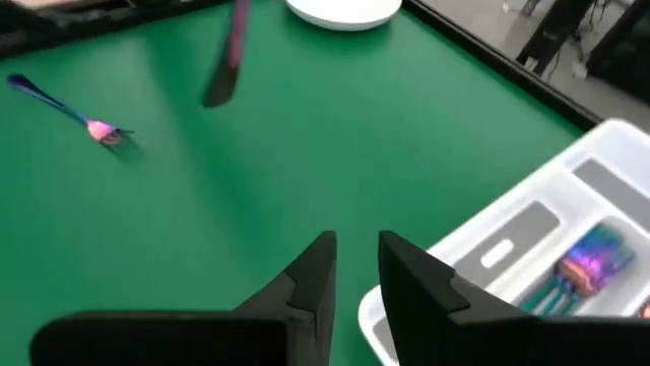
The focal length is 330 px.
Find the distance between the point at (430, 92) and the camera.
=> Its depth is about 0.438 meters.
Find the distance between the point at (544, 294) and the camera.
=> Its depth is about 0.285 meters.
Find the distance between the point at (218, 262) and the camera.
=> Its depth is about 0.281 meters.
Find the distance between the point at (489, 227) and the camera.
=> Its depth is about 0.317 meters.
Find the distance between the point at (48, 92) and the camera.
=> Its depth is about 0.373 meters.
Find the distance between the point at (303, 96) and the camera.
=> Its depth is about 0.410 meters.
